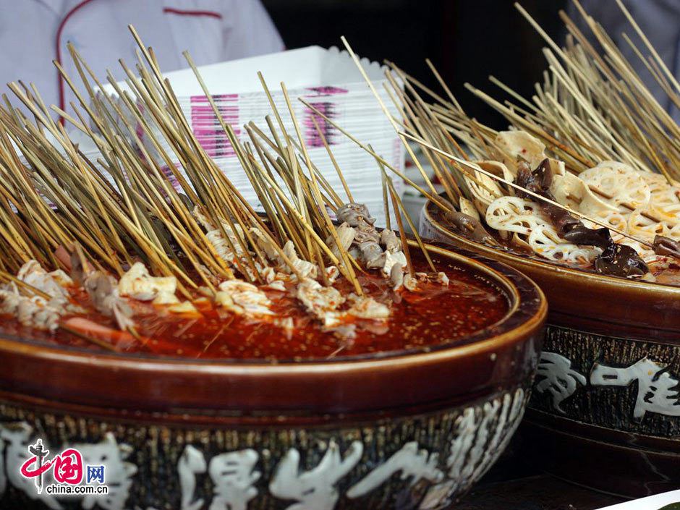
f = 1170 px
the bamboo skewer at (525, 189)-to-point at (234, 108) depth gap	30.1 cm
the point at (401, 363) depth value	66.7 cm
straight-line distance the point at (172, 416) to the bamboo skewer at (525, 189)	39.2 cm
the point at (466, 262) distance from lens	85.9 cm
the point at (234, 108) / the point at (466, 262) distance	45.2 cm
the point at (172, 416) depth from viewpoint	65.3 cm
